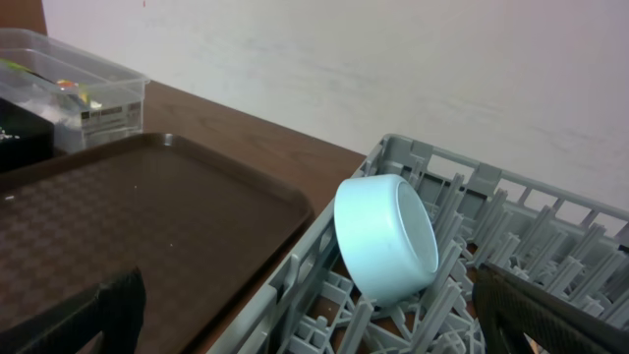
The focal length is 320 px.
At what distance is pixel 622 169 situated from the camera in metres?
0.48

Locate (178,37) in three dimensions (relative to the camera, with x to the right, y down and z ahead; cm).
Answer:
(-29.4, -30.4, 70.0)

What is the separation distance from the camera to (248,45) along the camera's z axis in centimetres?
64.3

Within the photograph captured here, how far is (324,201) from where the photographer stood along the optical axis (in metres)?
0.47

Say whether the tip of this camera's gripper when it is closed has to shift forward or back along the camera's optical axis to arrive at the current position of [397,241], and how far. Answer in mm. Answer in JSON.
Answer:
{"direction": "forward", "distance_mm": 148}

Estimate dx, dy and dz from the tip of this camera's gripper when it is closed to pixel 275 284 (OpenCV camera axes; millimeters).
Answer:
(-22, 32, 101)

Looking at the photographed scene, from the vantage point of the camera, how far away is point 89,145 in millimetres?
436

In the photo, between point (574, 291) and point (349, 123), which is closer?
point (574, 291)

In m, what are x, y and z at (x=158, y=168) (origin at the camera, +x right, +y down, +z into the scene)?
(-0.214, -0.010, 0.446)

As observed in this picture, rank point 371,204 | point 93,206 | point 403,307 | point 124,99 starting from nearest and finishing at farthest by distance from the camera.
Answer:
point 371,204, point 403,307, point 93,206, point 124,99

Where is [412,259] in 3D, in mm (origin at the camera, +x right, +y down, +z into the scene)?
(77, 64, 243)

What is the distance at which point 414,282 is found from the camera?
0.25 metres

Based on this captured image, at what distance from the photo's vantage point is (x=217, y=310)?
0.901ft

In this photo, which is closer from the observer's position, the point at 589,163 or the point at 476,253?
the point at 476,253

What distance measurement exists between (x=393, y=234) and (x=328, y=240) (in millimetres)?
63

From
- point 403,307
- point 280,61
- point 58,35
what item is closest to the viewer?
point 403,307

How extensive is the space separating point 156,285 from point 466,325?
289 mm

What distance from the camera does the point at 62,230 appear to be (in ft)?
1.04

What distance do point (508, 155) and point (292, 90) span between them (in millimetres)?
412

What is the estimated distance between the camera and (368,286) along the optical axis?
24.9 centimetres

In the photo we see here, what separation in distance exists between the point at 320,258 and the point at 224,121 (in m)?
0.45

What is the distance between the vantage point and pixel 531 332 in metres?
0.07

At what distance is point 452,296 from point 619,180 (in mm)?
467

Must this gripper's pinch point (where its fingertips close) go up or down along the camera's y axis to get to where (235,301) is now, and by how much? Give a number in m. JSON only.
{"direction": "down", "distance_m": 0.080}

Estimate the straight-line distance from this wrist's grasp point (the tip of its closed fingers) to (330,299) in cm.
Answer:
22.9

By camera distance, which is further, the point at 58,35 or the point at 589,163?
the point at 58,35

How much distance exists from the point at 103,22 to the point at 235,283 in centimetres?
79.0
